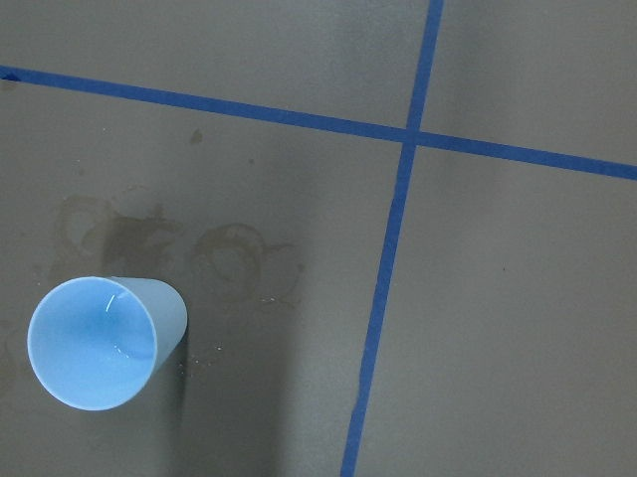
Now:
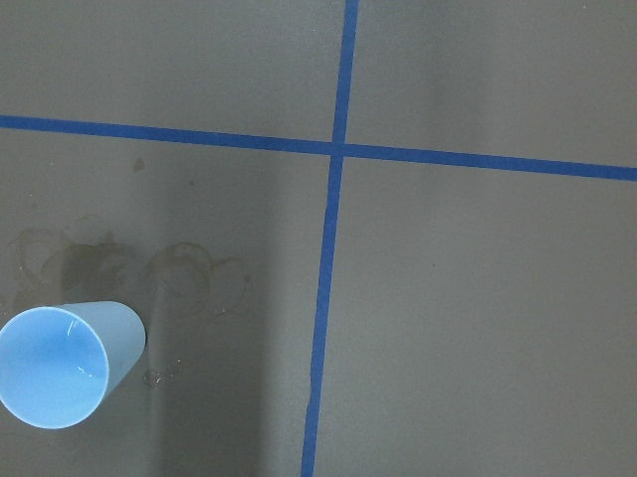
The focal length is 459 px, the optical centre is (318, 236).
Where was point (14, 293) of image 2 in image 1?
[51, 262]
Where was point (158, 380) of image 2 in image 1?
[196, 367]
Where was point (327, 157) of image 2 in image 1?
[399, 145]
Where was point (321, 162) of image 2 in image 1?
[392, 149]
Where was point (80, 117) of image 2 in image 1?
[138, 82]
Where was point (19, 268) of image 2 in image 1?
[59, 236]
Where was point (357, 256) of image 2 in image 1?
[422, 254]
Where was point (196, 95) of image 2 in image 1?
[264, 68]
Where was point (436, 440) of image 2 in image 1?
[489, 459]
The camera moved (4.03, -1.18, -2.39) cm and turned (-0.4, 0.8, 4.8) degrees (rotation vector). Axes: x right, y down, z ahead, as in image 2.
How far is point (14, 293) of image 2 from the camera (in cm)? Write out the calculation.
Same point in image 1: (51, 262)
Lens distortion: small
Without the rotation = (51, 262) rotated by (0.4, -0.8, -4.8) degrees = (46, 282)
Parallax in x = 46 - 14 = 32 px
Pixels from centre = 46 - 318 = -272 px
Depth = (focal length * move right - pixels from centre * move ahead) / parallax = (459 * 4.03 - (-272) * (-2.39)) / 32 = (1849.77 - 650.08) / 32 = 1199.69 / 32 = 37.5 cm
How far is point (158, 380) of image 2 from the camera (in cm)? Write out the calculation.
Same point in image 1: (196, 367)
Lens distortion: small
Without the rotation = (196, 367) rotated by (0.4, -0.8, -4.8) degrees = (201, 374)
Parallax in x = 201 - 158 = 43 px
Pixels from centre = 201 - 318 = -117 px
Depth = (focal length * move right - pixels from centre * move ahead) / parallax = (459 * 4.03 - (-117) * (-2.39)) / 43 = (1849.77 - 279.63) / 43 = 1570.14 / 43 = 36.5 cm
